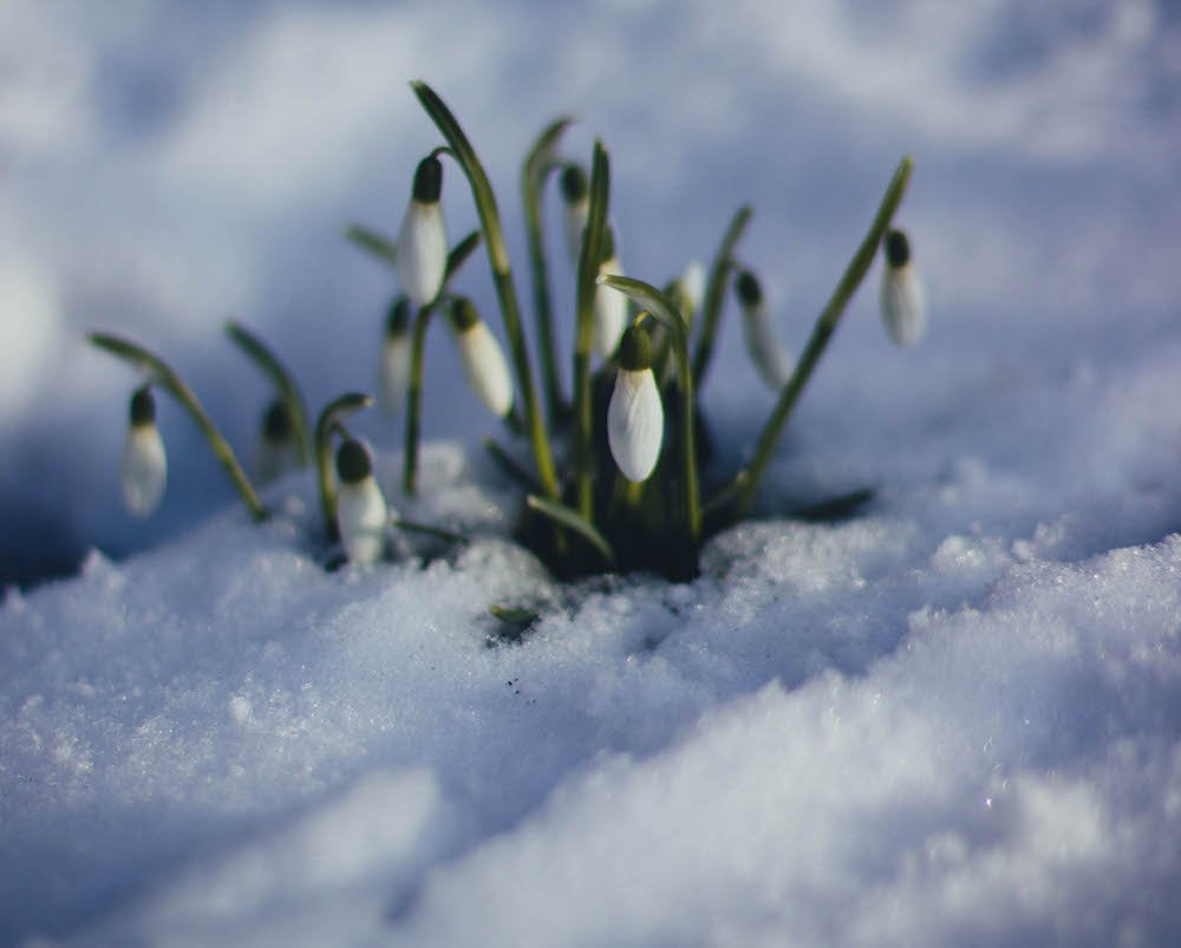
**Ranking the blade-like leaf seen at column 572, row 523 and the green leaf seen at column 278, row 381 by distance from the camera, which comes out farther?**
The green leaf

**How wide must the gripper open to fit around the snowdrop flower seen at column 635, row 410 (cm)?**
Approximately 0.8 centimeters

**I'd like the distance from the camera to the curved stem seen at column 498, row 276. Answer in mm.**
Approximately 262 millimeters

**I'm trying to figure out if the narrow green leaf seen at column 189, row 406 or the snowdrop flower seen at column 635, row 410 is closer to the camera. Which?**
The snowdrop flower

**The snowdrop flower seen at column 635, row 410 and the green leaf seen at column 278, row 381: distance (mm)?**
Approximately 87 millimeters

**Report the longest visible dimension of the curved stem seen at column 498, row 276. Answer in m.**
Approximately 0.066 meters

